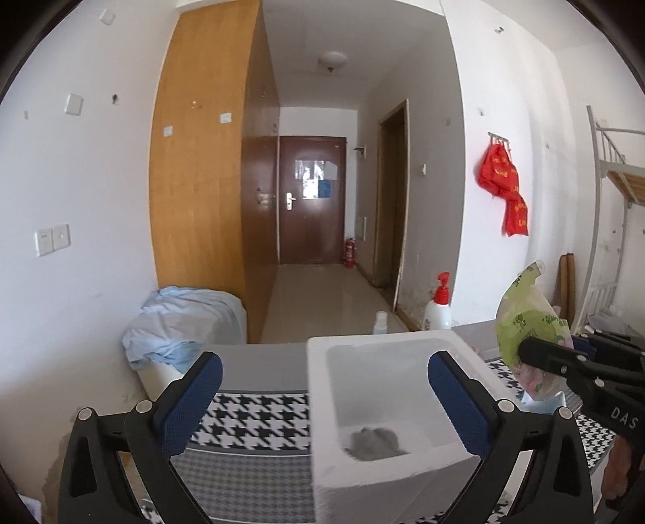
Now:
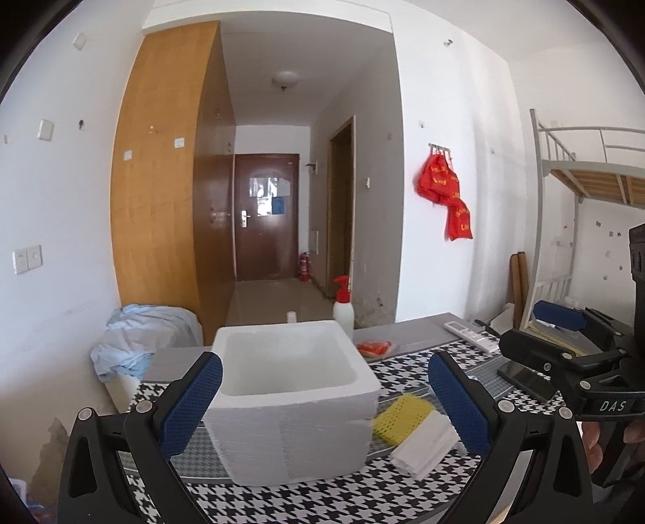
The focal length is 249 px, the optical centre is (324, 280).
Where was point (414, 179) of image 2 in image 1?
[475, 169]
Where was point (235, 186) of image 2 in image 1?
[280, 168]
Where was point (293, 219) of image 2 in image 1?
[339, 204]
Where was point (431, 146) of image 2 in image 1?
[491, 135]
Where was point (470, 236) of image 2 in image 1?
[526, 233]
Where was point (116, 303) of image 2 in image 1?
[153, 285]
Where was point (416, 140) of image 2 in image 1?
[476, 128]
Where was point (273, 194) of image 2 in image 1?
[320, 178]
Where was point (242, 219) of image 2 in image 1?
[287, 202]
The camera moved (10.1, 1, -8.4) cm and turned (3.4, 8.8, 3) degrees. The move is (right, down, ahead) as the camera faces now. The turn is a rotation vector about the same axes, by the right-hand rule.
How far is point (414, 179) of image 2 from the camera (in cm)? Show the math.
In image 1: (475, 169)
Lens distortion: too large to triangulate
Depth: about 142.1 cm
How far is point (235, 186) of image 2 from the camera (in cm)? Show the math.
In image 1: (280, 168)
Lens distortion: too large to triangulate
Depth: about 345.1 cm
